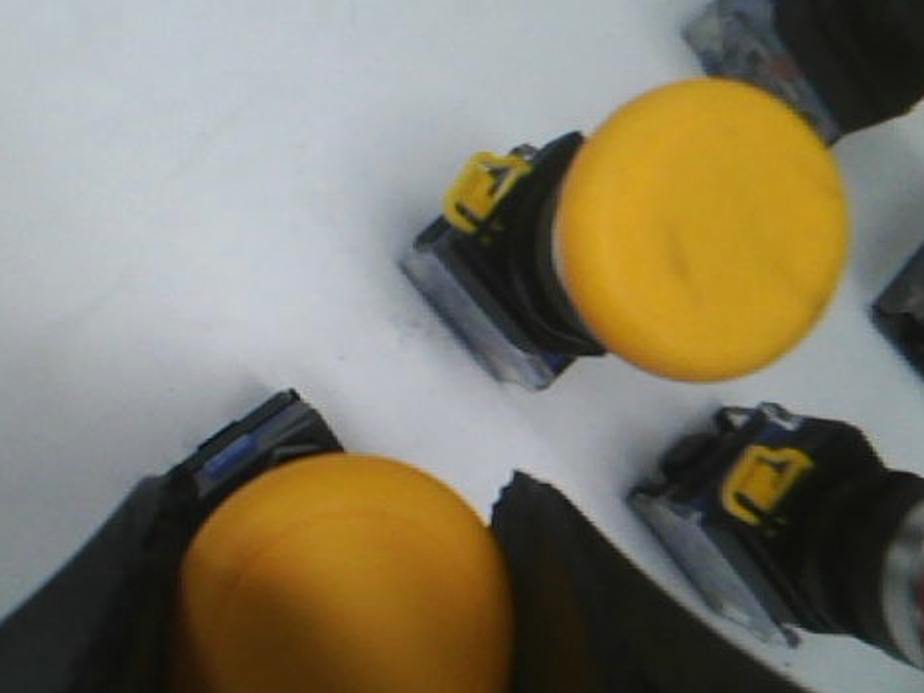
> To grasp the yellow domed button at pixel (701, 226), what opening width is needed? A rough figure will do.
0.04 m.
> How far off is the yellow domed button at pixel (701, 226) from whoever took this picture? A rough figure will do.
0.12 m.
